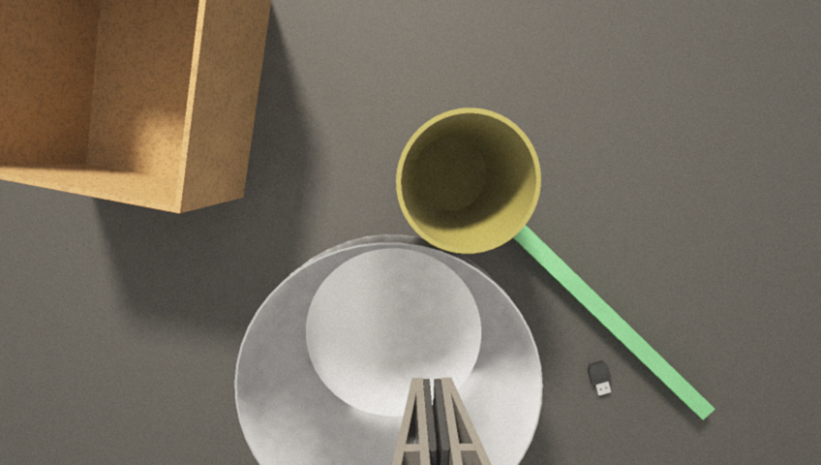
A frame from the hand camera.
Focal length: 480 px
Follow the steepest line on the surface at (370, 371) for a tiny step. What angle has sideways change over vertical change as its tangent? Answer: 90 deg
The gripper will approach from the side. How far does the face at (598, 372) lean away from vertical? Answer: 87 deg
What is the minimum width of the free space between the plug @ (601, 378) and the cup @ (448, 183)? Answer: 18.7 cm
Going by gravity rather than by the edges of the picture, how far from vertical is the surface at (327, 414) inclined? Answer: 22 deg
